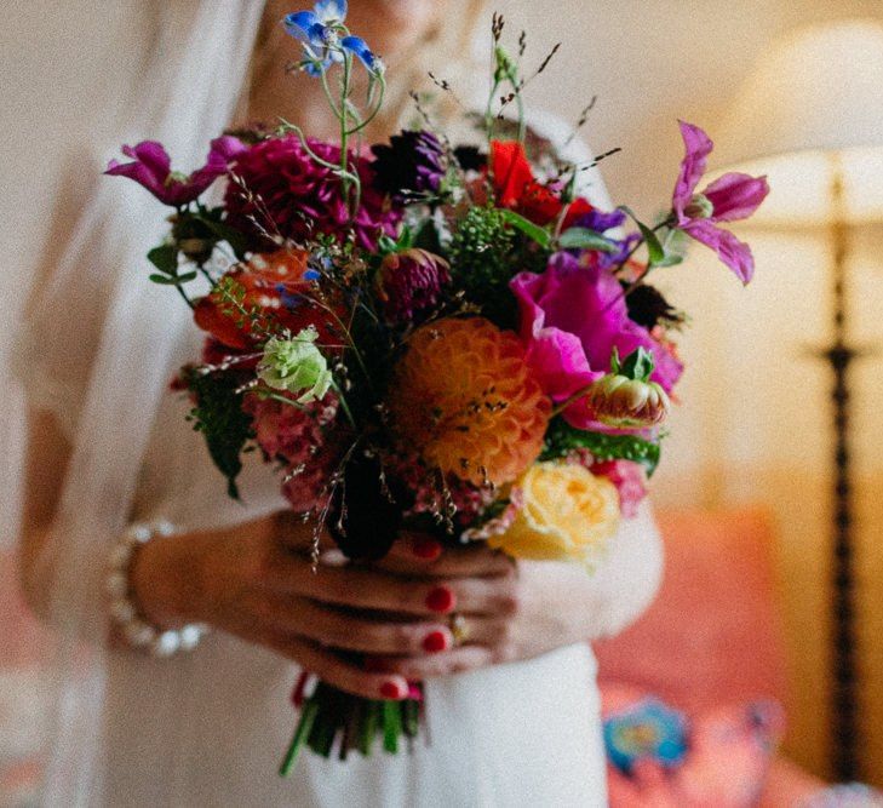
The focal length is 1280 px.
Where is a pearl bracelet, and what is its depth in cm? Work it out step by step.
Pixel: (128, 606)
Edges: (122, 534), (161, 655)
Span in pixels = √((161 - 122)² + (655 - 534)²) = 127 px
Real span ≈ 7.3 cm
Distance from the camera = focal length · real span / span in pixels = 1280 · 7.3 / 127 = 73.6 cm
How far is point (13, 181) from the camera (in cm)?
74.5
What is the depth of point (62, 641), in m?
0.720
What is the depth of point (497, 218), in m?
0.528
